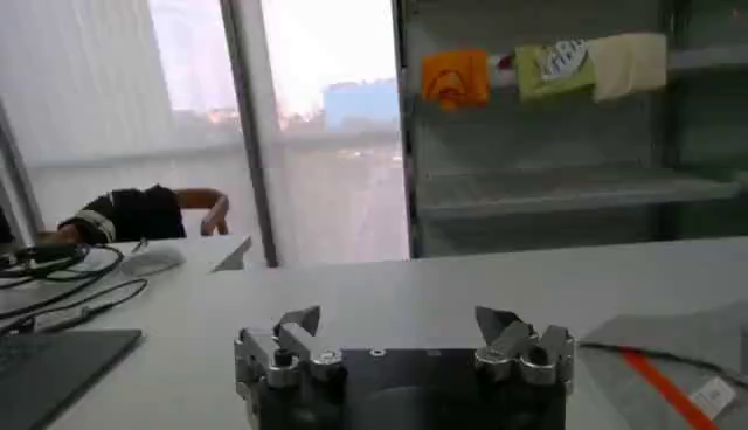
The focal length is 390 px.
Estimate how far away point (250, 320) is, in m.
0.48
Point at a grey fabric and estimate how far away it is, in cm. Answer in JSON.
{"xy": [703, 337], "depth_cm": 36.7}
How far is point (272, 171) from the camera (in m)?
1.77
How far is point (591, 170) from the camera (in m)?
1.36
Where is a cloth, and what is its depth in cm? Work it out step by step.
Pixel: (452, 70)
Edge pixels: (421, 83), (488, 77)
Size in the image = sqrt((488 - 421)^2 + (83 - 77)^2) = 67 px
True size ≈ 17.7 cm
Depth = focal length * true size / size in the image = 390 * 17.7 / 67 = 103.0 cm
